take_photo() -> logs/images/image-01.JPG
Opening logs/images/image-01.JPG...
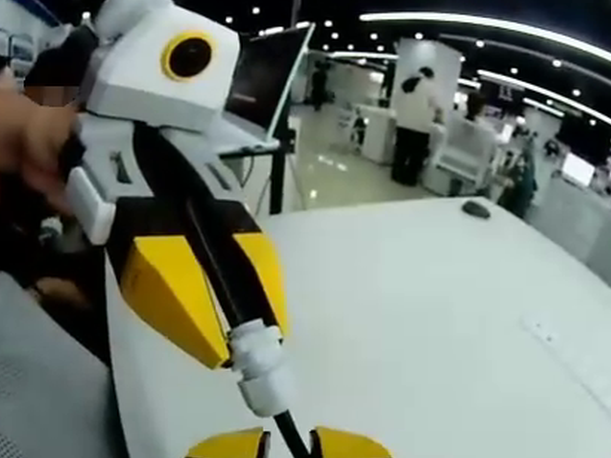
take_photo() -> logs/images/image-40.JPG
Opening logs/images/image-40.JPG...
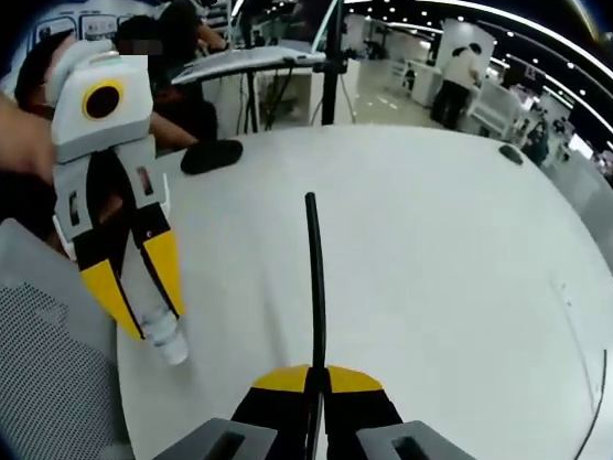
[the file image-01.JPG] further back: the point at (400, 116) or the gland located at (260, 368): the point at (400, 116)
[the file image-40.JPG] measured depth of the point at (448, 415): 12.2 cm
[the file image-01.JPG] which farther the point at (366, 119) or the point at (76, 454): the point at (366, 119)
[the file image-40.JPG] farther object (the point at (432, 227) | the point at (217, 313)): the point at (432, 227)
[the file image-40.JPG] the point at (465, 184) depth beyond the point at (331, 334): 17.0 cm
